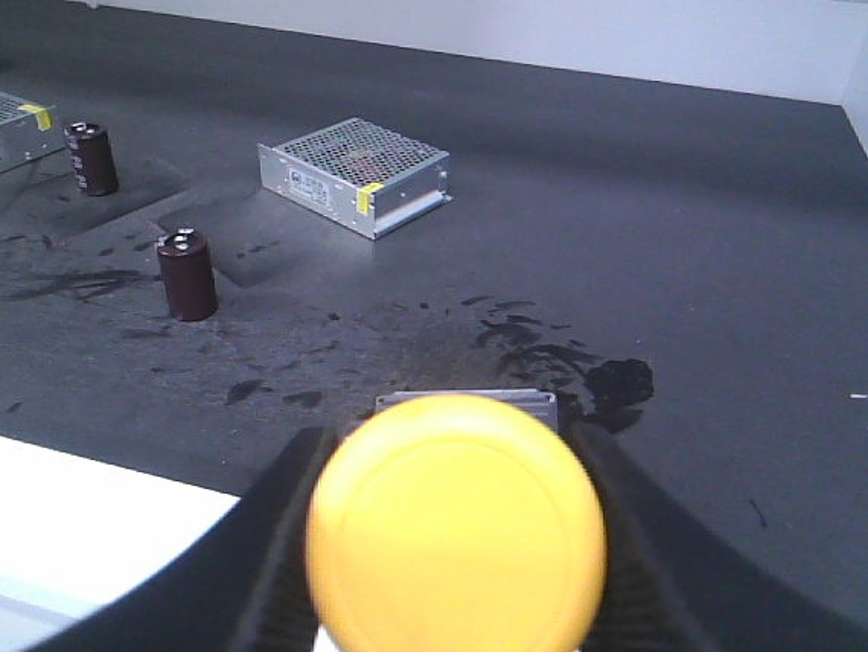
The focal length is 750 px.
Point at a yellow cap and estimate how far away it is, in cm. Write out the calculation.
Location: (456, 540)
Opposite edges: (306, 539), (605, 539)
Size in pixels = 605 − 306 = 299 px
Real size ≈ 3.7 cm
Distance = focal length × real size / size in pixels = 750 × 3.7 / 299 = 9.3 cm
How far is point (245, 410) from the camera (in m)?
0.412
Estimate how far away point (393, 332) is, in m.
0.477
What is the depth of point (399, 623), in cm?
9.1
